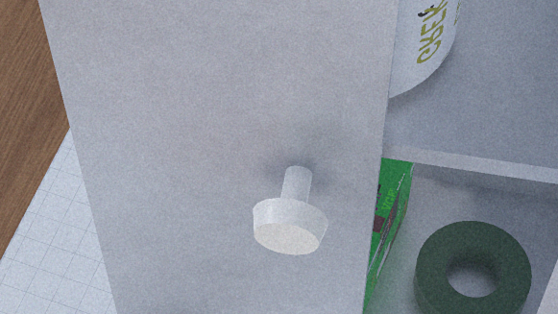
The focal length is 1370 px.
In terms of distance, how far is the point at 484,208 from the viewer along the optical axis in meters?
0.816

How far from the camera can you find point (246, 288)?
602mm

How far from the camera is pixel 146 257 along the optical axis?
593mm

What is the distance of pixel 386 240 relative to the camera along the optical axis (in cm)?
76.3

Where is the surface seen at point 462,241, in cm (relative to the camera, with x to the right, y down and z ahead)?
(10.5, 4.8, 78.4)

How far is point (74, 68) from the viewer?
1.550 feet

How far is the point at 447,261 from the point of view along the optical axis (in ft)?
2.550

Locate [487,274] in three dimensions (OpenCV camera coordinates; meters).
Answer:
(0.121, 0.068, 0.794)

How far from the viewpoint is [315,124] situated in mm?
476

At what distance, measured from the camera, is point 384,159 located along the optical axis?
2.456 ft

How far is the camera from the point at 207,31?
43.9 centimetres
